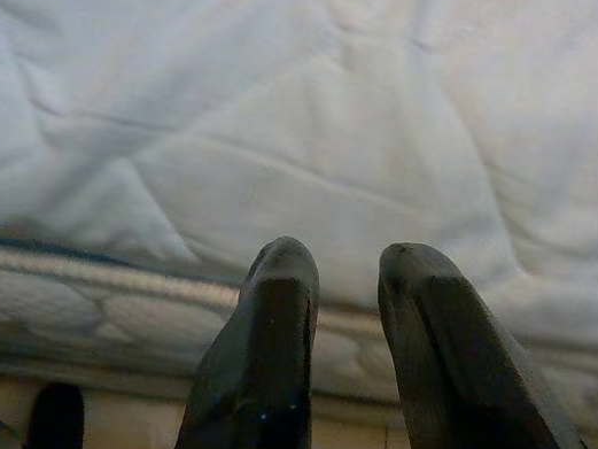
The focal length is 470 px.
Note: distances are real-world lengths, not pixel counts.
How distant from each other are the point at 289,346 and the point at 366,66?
0.420 ft

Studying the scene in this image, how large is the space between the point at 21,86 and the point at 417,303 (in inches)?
6.32

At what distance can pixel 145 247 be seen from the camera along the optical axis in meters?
0.19

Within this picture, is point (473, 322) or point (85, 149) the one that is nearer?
point (473, 322)

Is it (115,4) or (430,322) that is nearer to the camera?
(430,322)

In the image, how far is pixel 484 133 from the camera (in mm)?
166

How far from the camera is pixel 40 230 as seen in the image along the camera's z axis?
0.20 metres

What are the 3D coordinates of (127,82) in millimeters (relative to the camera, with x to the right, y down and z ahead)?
(-61, -51, 164)

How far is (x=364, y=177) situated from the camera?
0.17 metres

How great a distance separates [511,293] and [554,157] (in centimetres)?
5.7

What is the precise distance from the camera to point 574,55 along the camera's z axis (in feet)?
0.55

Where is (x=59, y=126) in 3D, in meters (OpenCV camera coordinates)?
(-0.086, -0.035, 0.167)

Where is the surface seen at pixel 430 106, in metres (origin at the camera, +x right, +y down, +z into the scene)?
(0.047, -0.043, 0.165)

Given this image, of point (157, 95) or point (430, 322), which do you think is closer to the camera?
point (430, 322)

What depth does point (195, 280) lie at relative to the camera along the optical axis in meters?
0.21

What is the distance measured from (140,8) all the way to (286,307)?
0.14 meters

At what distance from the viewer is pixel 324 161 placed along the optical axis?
0.554 feet

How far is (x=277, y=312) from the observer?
69mm

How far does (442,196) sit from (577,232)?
5.5 cm

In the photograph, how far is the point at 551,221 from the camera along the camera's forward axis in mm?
172

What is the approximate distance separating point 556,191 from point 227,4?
13.8 centimetres
